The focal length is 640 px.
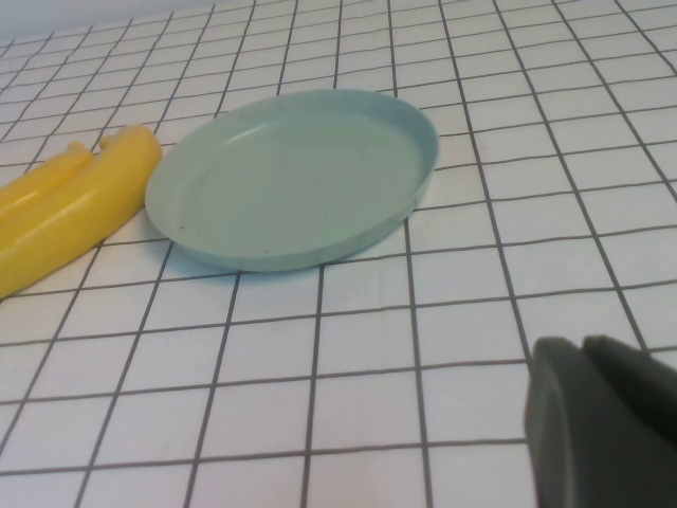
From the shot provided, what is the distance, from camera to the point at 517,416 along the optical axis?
26.9 centimetres

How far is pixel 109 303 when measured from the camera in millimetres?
377

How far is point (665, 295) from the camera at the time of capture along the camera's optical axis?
30.6 cm

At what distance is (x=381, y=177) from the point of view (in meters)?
0.42

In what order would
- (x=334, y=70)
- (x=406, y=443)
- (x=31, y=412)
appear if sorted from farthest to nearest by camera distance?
(x=334, y=70) → (x=31, y=412) → (x=406, y=443)

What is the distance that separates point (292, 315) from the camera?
34.1cm

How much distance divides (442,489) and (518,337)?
0.09 metres

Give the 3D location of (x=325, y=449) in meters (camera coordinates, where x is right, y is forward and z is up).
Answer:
(-0.005, 0.274, -0.077)

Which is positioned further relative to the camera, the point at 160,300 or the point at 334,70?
the point at 334,70

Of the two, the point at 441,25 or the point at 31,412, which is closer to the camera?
the point at 31,412

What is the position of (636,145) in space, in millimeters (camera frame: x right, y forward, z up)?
(187, 403, 76)

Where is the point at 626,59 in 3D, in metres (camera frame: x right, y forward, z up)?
(0.220, 0.491, 0.158)

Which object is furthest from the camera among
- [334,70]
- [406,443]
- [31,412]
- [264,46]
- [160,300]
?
[264,46]

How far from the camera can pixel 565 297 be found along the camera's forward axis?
317mm

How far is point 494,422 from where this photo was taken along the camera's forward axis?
0.884ft

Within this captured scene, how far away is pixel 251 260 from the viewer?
1.177ft

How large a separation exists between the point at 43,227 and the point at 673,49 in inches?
18.33

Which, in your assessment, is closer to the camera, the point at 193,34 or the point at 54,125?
the point at 54,125

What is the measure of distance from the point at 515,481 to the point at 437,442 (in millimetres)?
34

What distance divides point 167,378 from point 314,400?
8.0 centimetres

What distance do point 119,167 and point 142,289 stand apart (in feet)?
0.31

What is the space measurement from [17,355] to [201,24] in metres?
0.48

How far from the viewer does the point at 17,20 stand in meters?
0.78
